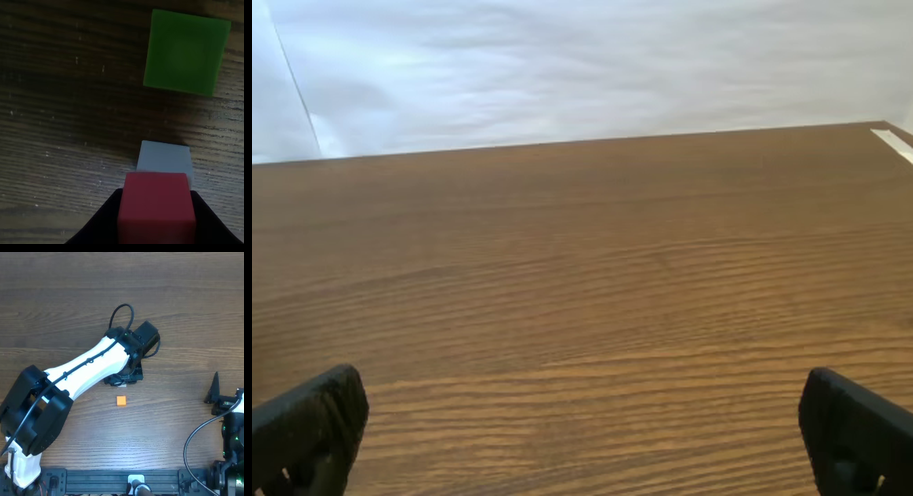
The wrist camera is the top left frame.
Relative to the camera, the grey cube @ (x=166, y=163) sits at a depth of 0.11 m.
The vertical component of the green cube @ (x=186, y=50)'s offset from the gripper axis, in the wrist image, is 0.06 m up.
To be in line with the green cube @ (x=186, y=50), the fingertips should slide 0.01 m right.
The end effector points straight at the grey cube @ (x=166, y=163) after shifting 0.01 m right and 0.01 m up.
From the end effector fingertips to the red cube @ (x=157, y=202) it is 0.02 m.
